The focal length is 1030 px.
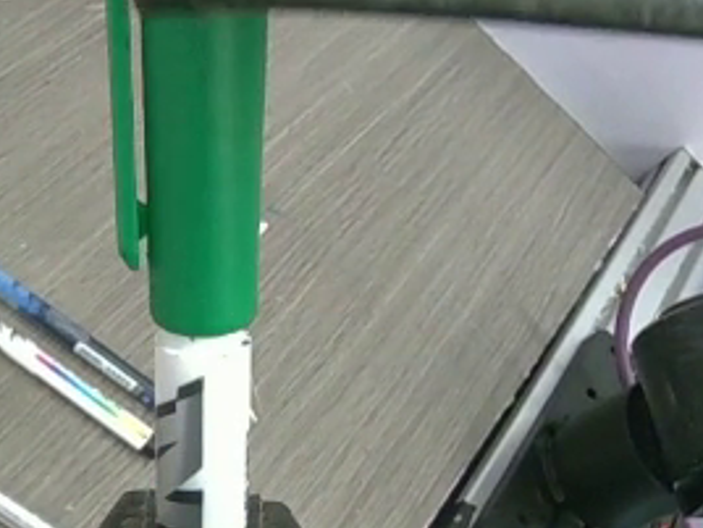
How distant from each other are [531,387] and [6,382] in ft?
0.933

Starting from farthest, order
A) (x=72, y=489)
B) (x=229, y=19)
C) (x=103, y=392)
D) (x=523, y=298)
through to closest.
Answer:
(x=523, y=298) > (x=103, y=392) > (x=72, y=489) > (x=229, y=19)

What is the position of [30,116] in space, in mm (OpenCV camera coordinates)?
(-147, -67, 467)

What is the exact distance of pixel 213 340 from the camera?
100mm

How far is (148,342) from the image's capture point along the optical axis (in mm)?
439

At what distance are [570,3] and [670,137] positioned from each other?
714 mm

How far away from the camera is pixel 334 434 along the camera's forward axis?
0.470 m

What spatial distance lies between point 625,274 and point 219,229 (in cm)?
58.1

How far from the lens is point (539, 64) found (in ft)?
2.481

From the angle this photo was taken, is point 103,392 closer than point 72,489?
No

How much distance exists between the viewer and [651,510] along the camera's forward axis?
48.6 centimetres

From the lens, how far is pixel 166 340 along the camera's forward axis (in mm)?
101

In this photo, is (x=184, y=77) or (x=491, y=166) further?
(x=491, y=166)

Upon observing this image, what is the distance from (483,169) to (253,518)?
0.518m

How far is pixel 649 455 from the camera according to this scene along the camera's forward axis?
1.555 ft

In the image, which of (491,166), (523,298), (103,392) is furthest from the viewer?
(491,166)

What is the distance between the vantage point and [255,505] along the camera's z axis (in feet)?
0.449

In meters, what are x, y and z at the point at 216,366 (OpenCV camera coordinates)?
(-0.013, 0.010, 0.101)

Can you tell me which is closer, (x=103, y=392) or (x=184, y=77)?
(x=184, y=77)

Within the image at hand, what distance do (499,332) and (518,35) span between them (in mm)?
255

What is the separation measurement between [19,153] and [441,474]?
0.808 ft

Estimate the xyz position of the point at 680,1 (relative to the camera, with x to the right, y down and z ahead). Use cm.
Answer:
(2.2, -1.7, 7.5)

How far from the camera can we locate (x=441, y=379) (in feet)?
1.727
